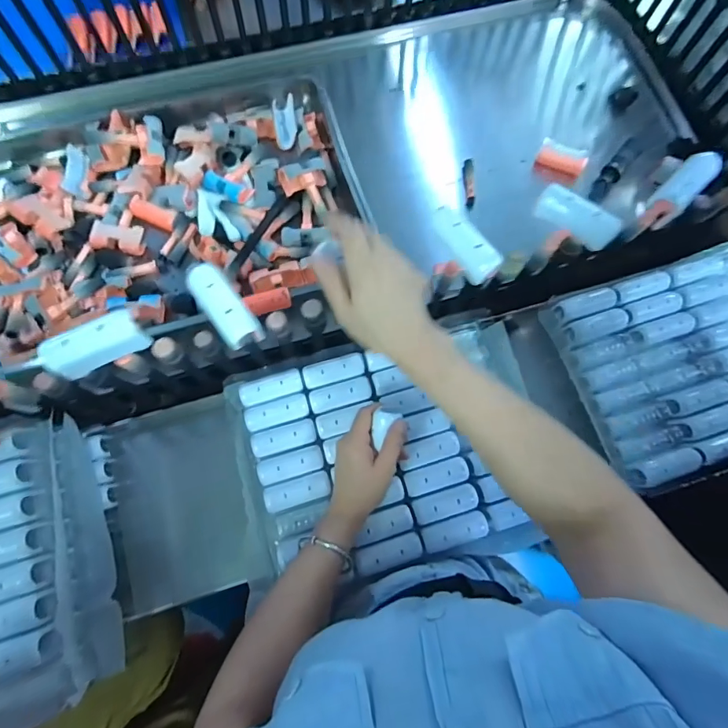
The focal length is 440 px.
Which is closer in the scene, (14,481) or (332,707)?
(332,707)

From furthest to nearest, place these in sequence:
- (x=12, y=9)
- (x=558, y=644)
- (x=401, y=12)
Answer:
1. (x=401, y=12)
2. (x=12, y=9)
3. (x=558, y=644)

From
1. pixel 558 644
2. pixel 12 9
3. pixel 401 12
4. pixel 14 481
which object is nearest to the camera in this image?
pixel 558 644

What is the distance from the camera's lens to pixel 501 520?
0.509 m

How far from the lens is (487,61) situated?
98.7 cm

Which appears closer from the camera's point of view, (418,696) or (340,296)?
(418,696)

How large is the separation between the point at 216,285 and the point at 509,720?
35.2 centimetres

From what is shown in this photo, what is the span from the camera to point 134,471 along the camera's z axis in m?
0.602

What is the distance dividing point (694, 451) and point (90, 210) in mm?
903

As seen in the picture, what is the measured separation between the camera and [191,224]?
67.8 centimetres

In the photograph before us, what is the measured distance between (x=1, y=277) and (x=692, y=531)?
39.78 inches

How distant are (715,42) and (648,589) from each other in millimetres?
867

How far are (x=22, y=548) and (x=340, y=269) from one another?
391mm

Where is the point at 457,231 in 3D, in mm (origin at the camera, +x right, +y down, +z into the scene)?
(84, -119, 397)

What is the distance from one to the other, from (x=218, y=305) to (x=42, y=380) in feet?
0.630

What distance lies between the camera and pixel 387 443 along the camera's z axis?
46.1cm

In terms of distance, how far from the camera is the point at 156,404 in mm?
594

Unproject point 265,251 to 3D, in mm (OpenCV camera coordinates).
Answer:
(-149, -169, 664)

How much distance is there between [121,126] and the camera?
0.693 m

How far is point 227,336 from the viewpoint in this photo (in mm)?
376

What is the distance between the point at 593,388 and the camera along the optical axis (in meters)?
0.578

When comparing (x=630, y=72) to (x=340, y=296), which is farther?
(x=630, y=72)

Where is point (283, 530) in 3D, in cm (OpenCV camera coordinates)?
(-9.2, 18.9, 50.2)
